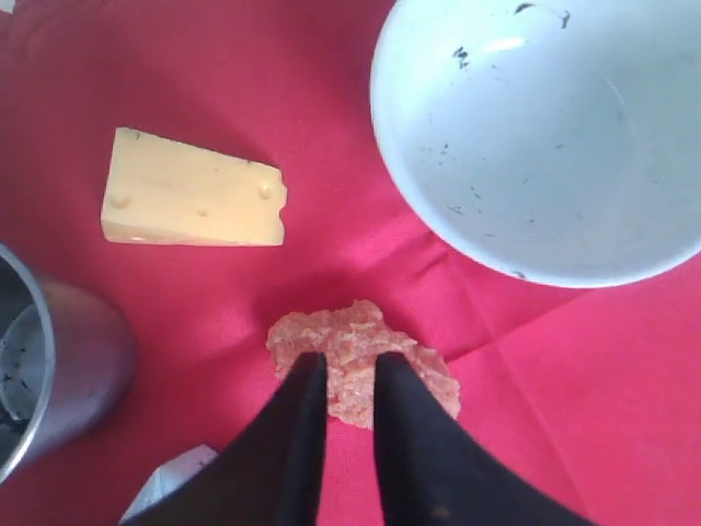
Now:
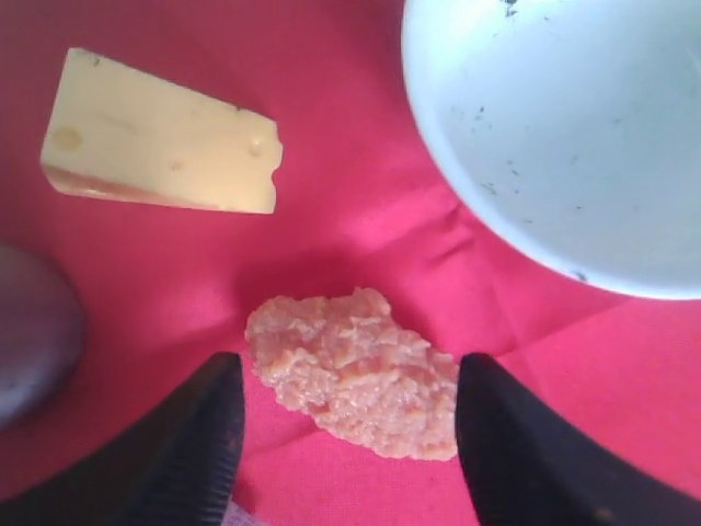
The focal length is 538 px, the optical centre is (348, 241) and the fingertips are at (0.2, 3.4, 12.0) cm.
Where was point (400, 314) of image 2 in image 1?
[391, 319]
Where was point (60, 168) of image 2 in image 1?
[116, 222]
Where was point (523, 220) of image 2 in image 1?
[483, 235]
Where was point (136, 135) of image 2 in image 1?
[171, 191]
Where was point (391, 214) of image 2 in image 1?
[379, 237]
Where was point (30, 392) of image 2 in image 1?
[102, 403]
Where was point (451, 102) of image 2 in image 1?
[420, 141]
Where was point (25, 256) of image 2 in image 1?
[90, 295]
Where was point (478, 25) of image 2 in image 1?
[437, 78]
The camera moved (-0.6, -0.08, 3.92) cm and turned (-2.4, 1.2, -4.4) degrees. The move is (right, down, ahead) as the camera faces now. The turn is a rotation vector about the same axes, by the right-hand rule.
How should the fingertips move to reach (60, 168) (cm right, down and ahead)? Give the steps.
Same point in image 1: (116, 222)
Lens distortion: small
Corrected for the turn = (116, 222) rotated by (2.4, -1.2, 4.4) degrees = (105, 181)
Shift in x = 105 - 60 = 45 px
Pixels from centre = 105 - 348 = -243 px
Depth = (focal length * move right - pixels from centre * move ahead) / shift = (538 * (-0.6) - (-243) * 3.92) / 45 = (-322.8 - (-952.56)) / 45 = 629.76 / 45 = 14.0 cm
Right of the camera = (x - centre x) * depth / focal length = (60 - 348) * 14.0 / 538 = -7.5 cm
Down from the camera = (y - centre y) * depth / focal length = (168 - 241) * 14.0 / 538 = -1.9 cm
From the fingertips = (right, down, depth) - fingertips = (-7.5, -1.9, 14.0) - (0.2, 3.4, 12.0) = (-7.7, -5.3, 2.0) cm
Would the fingertips close on that exact spot? no
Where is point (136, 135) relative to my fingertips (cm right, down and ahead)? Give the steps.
Same point in image 1: (171, 191)
Lens distortion: small
Corrected for the turn = (171, 191) rotated by (2.4, -1.2, 4.4) degrees = (163, 154)
Shift in x = 163 - 136 = 27 px
Pixels from centre = 163 - 348 = -185 px
Depth = (focal length * move right - pixels from centre * move ahead) / shift = (538 * (-0.6) - (-185) * 3.92) / 27 = (-322.8 - (-725.2)) / 27 = 402.4 / 27 = 14.9 cm
Right of the camera = (x - centre x) * depth / focal length = (136 - 348) * 14.9 / 538 = -5.9 cm
Down from the camera = (y - centre y) * depth / focal length = (135 - 241) * 14.9 / 538 = -2.9 cm
From the fingertips = (right, down, depth) - fingertips = (-5.9, -2.9, 14.9) - (0.2, 3.4, 12.0) = (-6.1, -6.3, 2.9) cm
Would the fingertips close on that exact spot? no
